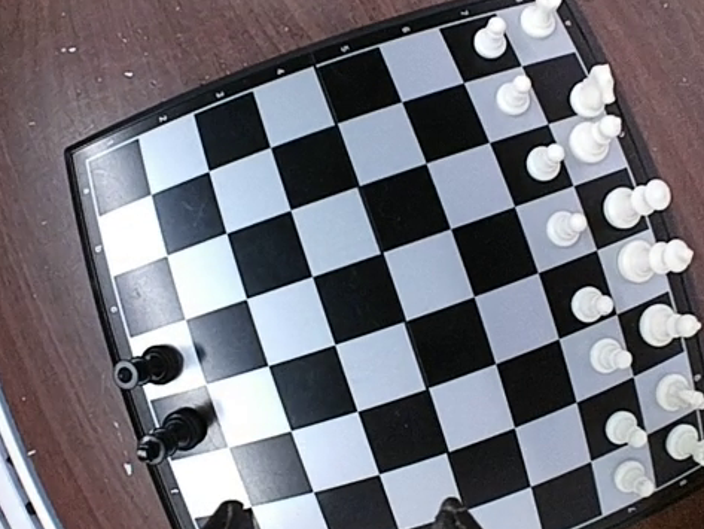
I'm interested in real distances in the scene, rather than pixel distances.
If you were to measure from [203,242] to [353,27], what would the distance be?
0.135 metres

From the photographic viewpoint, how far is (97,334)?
0.245 metres

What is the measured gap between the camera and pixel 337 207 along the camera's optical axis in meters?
0.224

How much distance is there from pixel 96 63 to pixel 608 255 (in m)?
0.295

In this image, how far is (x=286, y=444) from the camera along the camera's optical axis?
8.61 inches

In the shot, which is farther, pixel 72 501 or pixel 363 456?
pixel 72 501

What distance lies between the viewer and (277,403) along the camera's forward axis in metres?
0.220

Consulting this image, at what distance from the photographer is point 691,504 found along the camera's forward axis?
219 millimetres

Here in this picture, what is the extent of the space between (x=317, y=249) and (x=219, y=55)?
0.122m

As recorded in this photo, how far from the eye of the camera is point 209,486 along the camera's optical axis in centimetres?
22.0

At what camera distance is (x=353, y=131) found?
22.6 cm

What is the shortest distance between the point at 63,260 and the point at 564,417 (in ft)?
0.886

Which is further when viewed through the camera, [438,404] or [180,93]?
[180,93]

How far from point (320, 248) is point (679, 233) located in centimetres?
18.7

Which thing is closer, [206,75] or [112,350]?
[112,350]

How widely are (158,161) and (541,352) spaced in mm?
201

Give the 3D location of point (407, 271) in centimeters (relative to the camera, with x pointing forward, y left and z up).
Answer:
(22.0, -2.4, -0.3)

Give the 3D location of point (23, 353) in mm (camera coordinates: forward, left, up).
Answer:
(248, 190, -53)

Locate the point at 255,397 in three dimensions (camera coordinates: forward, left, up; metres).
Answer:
(0.221, 0.043, -0.060)

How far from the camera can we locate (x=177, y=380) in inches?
8.79

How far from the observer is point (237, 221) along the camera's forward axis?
0.226 m
